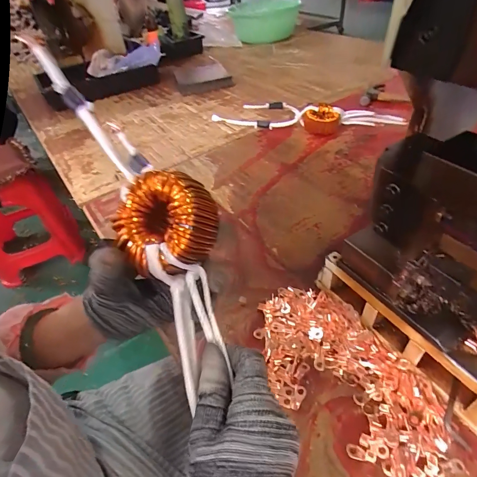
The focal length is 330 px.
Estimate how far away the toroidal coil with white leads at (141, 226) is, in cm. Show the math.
Edges: (17, 35), (193, 417)
Real size ≈ 34.0 cm
Size in the image = sqrt((193 - 17)^2 + (417 - 35)^2) = 421 px
Distance from the camera = focal length * real size / size in the image = 330 * 34.0 / 421 = 26.7 cm
